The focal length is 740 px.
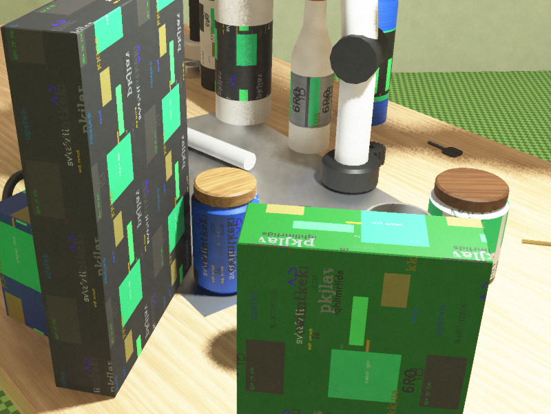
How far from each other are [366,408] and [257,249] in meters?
0.149

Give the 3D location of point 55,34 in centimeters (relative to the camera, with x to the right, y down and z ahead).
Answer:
(-14.3, -11.2, 48.4)

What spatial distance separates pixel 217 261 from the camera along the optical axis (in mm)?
742

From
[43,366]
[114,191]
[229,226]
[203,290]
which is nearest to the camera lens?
[114,191]

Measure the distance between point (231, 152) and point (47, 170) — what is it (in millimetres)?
494

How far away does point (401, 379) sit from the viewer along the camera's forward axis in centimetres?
51.3

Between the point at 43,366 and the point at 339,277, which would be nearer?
the point at 339,277

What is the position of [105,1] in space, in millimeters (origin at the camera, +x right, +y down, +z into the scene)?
(-127, -153, 555)

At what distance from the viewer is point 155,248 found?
2.250ft

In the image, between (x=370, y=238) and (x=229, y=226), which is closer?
(x=370, y=238)

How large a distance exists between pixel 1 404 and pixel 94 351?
3.658ft

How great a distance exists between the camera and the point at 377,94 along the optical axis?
3.752ft

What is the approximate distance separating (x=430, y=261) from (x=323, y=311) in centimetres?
7.8

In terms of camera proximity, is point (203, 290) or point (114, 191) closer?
point (114, 191)

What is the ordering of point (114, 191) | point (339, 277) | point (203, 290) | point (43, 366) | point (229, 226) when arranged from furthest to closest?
point (203, 290) → point (229, 226) → point (43, 366) → point (114, 191) → point (339, 277)

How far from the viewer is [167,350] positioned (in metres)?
0.689

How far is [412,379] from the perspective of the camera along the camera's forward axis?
1.678 feet

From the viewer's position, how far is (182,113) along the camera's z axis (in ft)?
2.346

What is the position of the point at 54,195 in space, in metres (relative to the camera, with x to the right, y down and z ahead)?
(-0.162, -0.008, 0.546)

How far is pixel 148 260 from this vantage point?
0.672 metres

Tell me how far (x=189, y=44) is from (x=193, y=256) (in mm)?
740

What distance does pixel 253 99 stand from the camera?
113.9cm

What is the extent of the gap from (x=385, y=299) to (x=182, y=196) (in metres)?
0.321
